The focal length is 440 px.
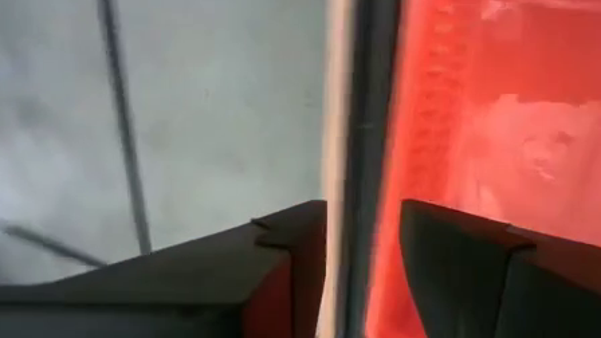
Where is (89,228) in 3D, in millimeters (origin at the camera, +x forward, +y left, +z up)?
(1810, 850, -239)

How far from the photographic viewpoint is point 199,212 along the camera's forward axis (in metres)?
1.441

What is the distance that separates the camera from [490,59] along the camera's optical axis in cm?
16.8

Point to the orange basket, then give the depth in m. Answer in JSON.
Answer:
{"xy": [537, 130], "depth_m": 0.168}

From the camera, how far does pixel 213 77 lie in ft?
3.973

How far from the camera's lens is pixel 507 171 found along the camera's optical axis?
0.179 m

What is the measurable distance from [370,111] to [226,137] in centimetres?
110.0

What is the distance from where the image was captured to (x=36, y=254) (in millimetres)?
2115

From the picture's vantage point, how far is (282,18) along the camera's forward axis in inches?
40.95

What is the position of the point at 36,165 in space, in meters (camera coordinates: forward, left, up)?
(1.849, 1.088, 0.016)

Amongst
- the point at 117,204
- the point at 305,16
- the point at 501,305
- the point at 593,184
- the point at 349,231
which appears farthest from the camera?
the point at 117,204

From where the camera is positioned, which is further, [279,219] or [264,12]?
[264,12]

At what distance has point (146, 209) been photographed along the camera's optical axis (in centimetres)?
158.1

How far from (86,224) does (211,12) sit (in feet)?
3.674

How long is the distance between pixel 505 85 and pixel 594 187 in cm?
5.4

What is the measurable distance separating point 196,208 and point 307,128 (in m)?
0.536

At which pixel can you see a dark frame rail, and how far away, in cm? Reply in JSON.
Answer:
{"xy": [372, 62], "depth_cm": 18.7}

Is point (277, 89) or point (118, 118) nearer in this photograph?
point (277, 89)

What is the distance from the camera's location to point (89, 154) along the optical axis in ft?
5.389
